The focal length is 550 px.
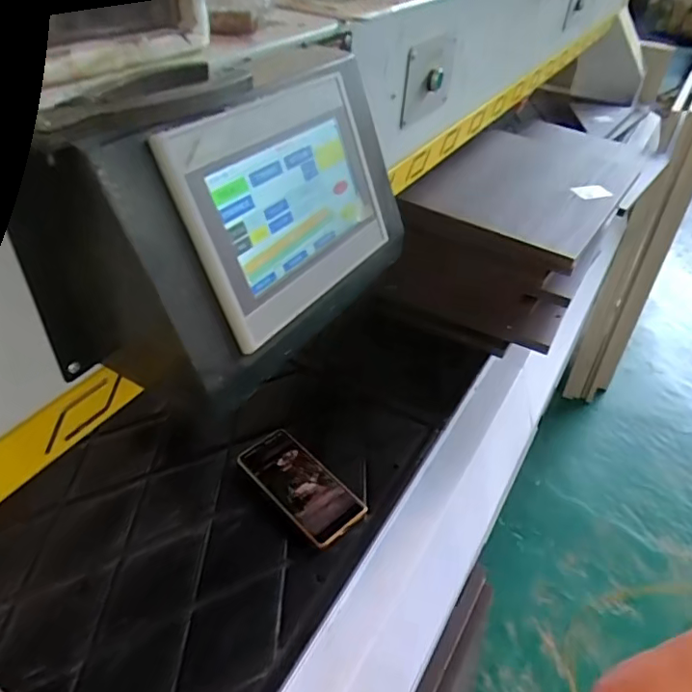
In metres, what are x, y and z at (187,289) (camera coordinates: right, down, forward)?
(-0.101, -0.036, 0.350)

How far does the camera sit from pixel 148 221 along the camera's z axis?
330 millimetres

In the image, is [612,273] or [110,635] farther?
[612,273]

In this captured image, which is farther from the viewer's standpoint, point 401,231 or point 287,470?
point 287,470

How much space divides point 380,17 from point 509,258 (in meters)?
0.371

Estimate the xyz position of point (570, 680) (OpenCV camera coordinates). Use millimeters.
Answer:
(533, 796, 1308)

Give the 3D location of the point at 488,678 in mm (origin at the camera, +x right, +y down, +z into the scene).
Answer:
(335, 785, 1296)

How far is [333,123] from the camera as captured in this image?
432mm

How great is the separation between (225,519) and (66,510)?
18.4cm

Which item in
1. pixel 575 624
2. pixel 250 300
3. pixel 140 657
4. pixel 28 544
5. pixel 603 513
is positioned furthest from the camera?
pixel 603 513

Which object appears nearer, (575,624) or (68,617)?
(68,617)

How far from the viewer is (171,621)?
1.811ft

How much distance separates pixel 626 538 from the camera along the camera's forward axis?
1.596m

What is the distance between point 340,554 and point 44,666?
30.2 centimetres

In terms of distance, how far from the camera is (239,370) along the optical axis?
1.239 feet

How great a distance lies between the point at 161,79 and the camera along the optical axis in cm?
36.0

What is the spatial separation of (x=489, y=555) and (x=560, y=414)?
65.0 centimetres

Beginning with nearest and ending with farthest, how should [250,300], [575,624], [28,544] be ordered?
[250,300], [28,544], [575,624]

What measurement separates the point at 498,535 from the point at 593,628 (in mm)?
335

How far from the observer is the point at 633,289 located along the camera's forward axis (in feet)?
6.326

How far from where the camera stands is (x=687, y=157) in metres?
1.488

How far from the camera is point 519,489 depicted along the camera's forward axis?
1690 mm

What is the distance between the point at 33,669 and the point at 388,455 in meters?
0.435
